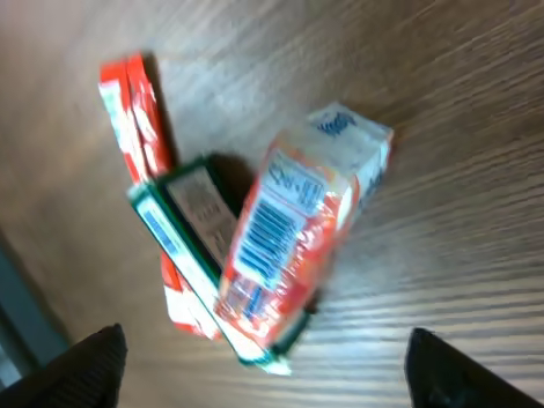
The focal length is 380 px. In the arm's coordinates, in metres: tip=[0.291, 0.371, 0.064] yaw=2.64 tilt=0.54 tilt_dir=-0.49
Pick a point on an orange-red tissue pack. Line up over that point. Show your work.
Orange-red tissue pack: at (292, 225)
Spot straight below the gripper: (310, 287)
Offset right in the image ≈ -0.004 m
Offset up in the image ≈ 0.023 m
Image right, in the arm's axes = (cos(yaw), sin(yaw)) = (cos(2.64), sin(2.64)) = (-0.877, 0.481)
Image up, in the arm's axes = (-sin(yaw), cos(yaw)) = (-0.481, -0.877)
Move = offset right * image right + offset up * image up = -0.004 * (-0.877, 0.481) + 0.023 * (-0.481, -0.877) = (-0.008, -0.022) m
New position = tip + move = (0.291, 0.371) + (-0.008, -0.022) = (0.283, 0.349) m
Length of the move = sqrt((-0.008)^2 + (-0.022)^2) = 0.023 m
Already lined up (within 0.02 m)? 0.023 >= 0.02, so no
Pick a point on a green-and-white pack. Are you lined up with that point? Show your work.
Green-and-white pack: at (188, 231)
Spot straight below the gripper: (310, 287)
Offset right in the image ≈ -0.062 m
Offset up in the image ≈ -0.004 m
Image right, in the arm's axes = (cos(yaw), sin(yaw)) = (cos(2.64), sin(2.64)) = (-0.877, 0.481)
Image up, in the arm's axes = (-sin(yaw), cos(yaw)) = (-0.481, -0.877)
Move = offset right * image right + offset up * image up = -0.062 * (-0.877, 0.481) + (-0.004) * (-0.481, -0.877) = (0.056, -0.026) m
New position = tip + move = (0.291, 0.371) + (0.056, -0.026) = (0.347, 0.345) m
Length of the move = sqrt(0.056^2 + (-0.026)^2) = 0.062 m
Lined up (within 0.02 m)? 0.062 >= 0.02, so no
